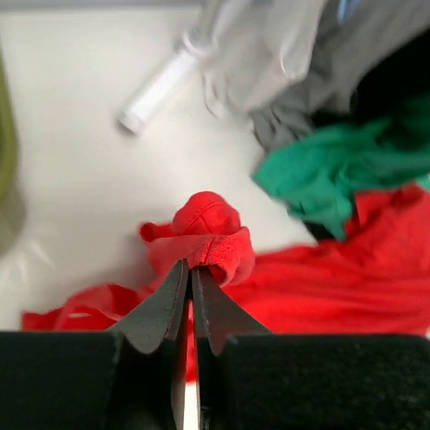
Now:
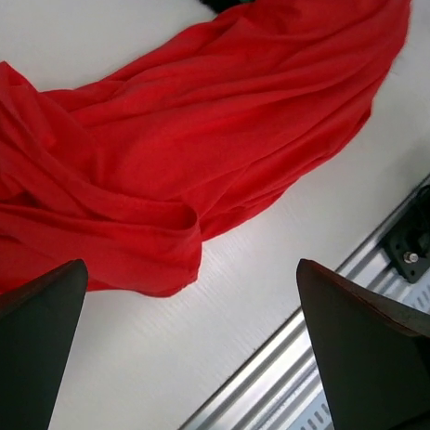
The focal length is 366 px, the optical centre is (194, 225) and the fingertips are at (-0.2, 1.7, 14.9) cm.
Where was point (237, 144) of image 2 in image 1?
[313, 327]
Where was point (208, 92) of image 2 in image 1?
[302, 288]
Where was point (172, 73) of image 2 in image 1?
[280, 270]
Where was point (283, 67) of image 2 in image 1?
[358, 289]
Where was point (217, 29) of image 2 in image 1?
[316, 251]
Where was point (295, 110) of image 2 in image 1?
[361, 320]
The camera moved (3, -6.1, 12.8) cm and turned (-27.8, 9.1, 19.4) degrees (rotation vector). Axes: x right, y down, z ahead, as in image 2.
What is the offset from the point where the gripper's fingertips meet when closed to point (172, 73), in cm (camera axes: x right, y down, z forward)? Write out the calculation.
Same point in image 1: (280, 270)
Lens distortion: small
Without the rotation = (280, 270) rotated by (27.8, -9.1, -19.4) degrees = (204, 67)
Disparity in x = 204 − 172 = 32 px
Pixels from centre = 204 − 194 = 10 px
Depth = (focal length × move right − pixels from centre × move ahead) ÷ disparity = (366 × 3 − 10 × 12.8) ÷ 32 = (1098 − 128) ÷ 32 = 970 ÷ 32 = 30.3 cm
Right of the camera = (x − centre x) × depth ÷ focal length = (172 − 194) × 30.3 ÷ 366 = -1.8 cm
Down from the camera = (y − centre y) × depth ÷ focal length = (73 − 225) × 30.3 ÷ 366 = -12.6 cm
Offset = (right, down, depth) − fingertips = (-1.8, -12.6, 30.3) − (-0.2, 1.7, 14.9) = (-1.6, -14.3, 15.4) cm
Would closing now pinch that exact spot? no
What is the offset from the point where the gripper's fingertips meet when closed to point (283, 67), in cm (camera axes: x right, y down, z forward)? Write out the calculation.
Same point in image 1: (358, 289)
Lens distortion: small
Without the rotation = (358, 289) rotated by (27.8, -9.1, -19.4) degrees = (282, 61)
Disparity in y = 61 − 67 = -6 px, too small to triangulate
Depth ≈ 31.6 cm
Right of the camera ≈ 7.8 cm
Down from the camera ≈ -13.8 cm
Offset = (right, down, depth) − fingertips = (7.8, -13.8, 31.6) − (-0.2, 1.7, 14.9) = (8.0, -15.5, 16.7) cm
Would closing now pinch that exact spot? no
